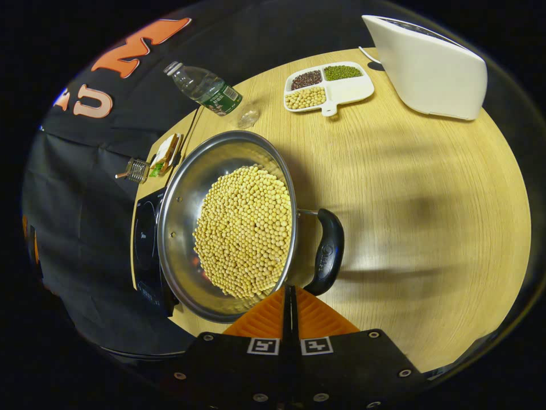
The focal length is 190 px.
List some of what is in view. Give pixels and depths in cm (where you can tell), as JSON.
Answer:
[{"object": "water bottle", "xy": [204, 88]}, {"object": "white toaster", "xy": [426, 68]}, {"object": "black induction cooktop", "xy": [146, 242], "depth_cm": 35.6}, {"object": "steel pot", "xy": [179, 238], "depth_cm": 31.0}]

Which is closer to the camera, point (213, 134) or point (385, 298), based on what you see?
point (385, 298)

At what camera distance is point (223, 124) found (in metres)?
0.38

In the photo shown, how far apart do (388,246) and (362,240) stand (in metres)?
0.03

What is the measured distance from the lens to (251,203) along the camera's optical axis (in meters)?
0.26

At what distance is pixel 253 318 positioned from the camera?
85mm

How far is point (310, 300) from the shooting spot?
0.10m

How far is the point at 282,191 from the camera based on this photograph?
0.766ft

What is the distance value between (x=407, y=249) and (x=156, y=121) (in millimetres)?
1083

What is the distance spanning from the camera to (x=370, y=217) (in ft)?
0.58

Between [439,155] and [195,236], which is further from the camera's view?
[195,236]

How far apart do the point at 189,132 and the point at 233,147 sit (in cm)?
33.6

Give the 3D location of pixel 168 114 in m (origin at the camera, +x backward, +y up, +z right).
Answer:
(-0.660, 0.486, -0.510)

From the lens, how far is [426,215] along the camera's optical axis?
0.14 meters

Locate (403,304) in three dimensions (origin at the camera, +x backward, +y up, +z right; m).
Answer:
(-0.128, -0.120, 0.136)

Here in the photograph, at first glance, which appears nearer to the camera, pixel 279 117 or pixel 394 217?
pixel 394 217

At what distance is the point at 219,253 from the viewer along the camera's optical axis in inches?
10.69

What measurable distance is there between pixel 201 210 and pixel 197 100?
0.751 ft
